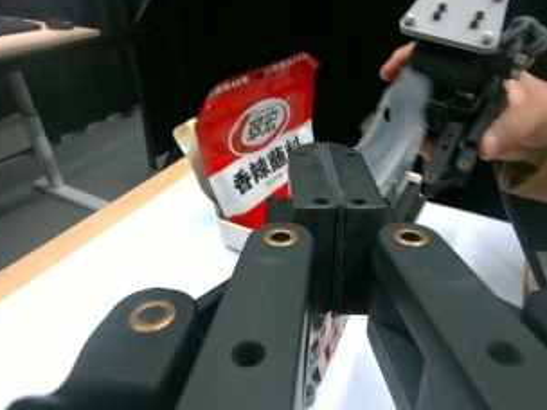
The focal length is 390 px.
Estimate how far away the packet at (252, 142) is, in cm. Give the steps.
True size ≈ 18.0 cm
Endpoints: (247, 227), (258, 69)
Size in the image = √((258 − 247)² + (227 − 69)²) = 158 px
Distance = focal length × true size ÷ size in the image = 390 × 18.0 ÷ 158 = 44.4 cm
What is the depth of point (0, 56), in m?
1.02
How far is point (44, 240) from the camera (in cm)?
154.3
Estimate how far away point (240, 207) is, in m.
0.45
